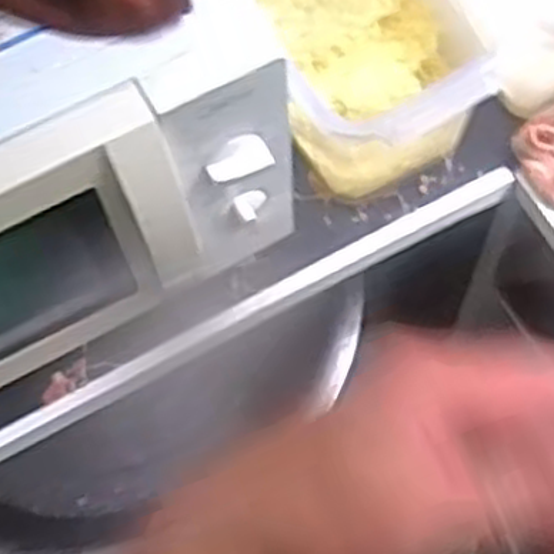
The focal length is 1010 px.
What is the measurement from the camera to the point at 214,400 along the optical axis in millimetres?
974

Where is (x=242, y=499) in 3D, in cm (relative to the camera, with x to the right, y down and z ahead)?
(-1.1, 6.8, 31.0)

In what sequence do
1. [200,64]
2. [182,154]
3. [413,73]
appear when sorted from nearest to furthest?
[200,64] < [182,154] < [413,73]

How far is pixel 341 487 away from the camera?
0.990ft

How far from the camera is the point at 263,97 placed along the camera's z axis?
556 millimetres

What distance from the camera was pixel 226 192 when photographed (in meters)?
0.62

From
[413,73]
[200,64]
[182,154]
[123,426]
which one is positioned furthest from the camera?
[123,426]

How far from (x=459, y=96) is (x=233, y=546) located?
0.40m

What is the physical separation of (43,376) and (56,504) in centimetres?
30.9

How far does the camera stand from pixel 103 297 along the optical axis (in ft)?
2.11

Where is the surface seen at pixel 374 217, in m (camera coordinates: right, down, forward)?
(0.072, -0.043, 0.742)

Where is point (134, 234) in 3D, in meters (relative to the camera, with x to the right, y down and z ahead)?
(-0.080, -0.024, 0.578)

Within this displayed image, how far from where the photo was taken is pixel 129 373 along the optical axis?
716 millimetres

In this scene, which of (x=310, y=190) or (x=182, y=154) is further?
(x=310, y=190)

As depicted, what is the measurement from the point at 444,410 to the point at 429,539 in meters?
0.04

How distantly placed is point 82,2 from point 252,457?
0.29 metres

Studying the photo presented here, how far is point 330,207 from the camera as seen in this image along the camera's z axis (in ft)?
2.44

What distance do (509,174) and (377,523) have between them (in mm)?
494

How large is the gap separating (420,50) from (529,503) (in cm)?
46.5

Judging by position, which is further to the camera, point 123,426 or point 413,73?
point 123,426

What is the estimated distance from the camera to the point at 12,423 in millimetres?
700

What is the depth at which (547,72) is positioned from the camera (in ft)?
2.40

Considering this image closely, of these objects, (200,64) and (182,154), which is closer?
(200,64)
